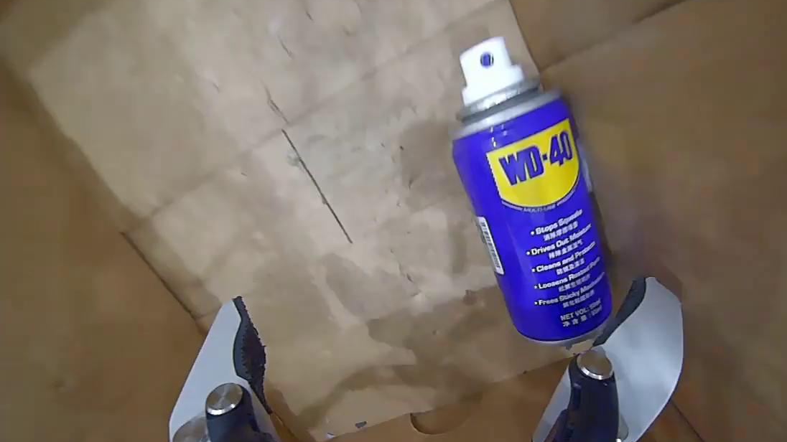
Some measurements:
The blue spray can, length end to end, in cm? Roughly is fine.
Answer: 13 cm
What's the range from the camera to the blue spray can, in cm? Roughly is fine.
Answer: 12 cm
Determine the physical width of the blue spray can. (in cm) Roughly is fine.
Answer: 4 cm
